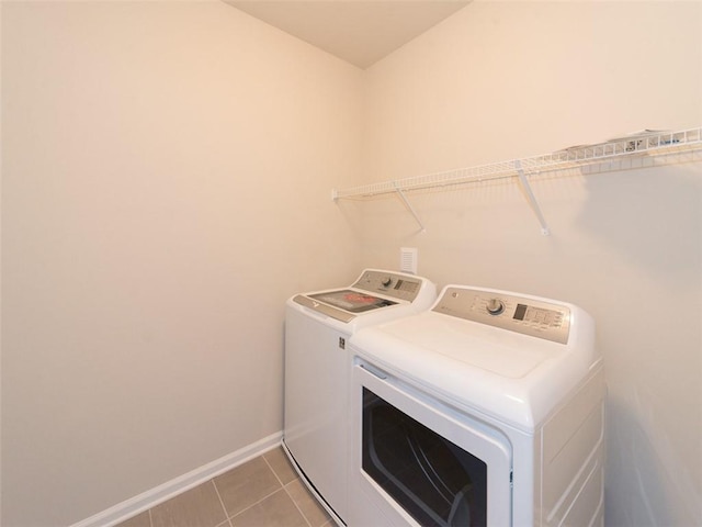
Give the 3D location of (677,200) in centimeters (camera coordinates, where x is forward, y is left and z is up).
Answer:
(99, -113, 22)

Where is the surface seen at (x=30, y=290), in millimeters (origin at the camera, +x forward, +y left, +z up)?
(1121, 1254, -105)

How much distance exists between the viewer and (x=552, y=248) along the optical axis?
1.28 m

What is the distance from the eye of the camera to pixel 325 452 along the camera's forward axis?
135 cm

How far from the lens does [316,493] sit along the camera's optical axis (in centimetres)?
144

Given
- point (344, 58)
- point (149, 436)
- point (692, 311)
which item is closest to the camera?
point (692, 311)

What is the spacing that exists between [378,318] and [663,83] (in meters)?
1.33

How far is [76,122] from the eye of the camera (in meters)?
1.17

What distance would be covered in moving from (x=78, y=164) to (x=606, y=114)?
212 cm

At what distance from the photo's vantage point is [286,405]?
5.67ft

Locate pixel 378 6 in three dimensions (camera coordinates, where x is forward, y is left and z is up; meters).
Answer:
(1.54, -0.15, 1.38)

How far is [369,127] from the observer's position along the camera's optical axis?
217 cm

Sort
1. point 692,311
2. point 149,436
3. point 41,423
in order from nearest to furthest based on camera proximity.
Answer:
1. point 692,311
2. point 41,423
3. point 149,436

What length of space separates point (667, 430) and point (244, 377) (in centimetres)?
189

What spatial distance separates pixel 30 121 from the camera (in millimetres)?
1094

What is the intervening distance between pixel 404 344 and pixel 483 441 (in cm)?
35

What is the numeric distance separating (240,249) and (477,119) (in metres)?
1.47

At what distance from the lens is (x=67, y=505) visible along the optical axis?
1229 mm

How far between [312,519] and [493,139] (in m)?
2.04

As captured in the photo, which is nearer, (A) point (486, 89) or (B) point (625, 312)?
(B) point (625, 312)

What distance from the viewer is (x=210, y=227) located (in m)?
1.52

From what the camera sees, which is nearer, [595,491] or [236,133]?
[595,491]

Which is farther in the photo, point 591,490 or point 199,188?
point 199,188
